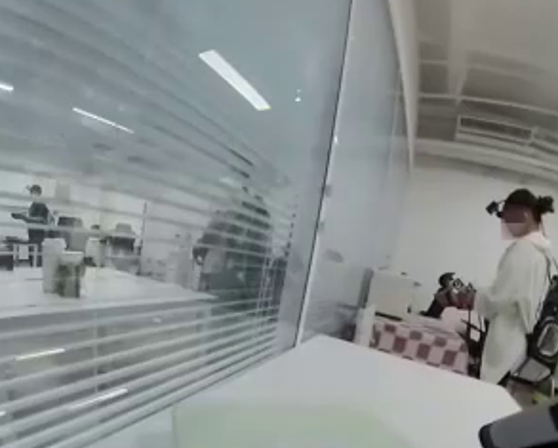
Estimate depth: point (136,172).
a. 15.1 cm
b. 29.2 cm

b. 29.2 cm

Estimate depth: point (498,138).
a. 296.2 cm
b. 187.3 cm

a. 296.2 cm

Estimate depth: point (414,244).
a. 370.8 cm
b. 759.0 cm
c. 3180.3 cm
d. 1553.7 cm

a. 370.8 cm

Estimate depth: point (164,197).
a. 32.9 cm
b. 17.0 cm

a. 32.9 cm

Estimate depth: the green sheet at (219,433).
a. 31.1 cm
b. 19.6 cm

b. 19.6 cm

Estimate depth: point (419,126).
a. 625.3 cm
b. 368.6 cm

b. 368.6 cm

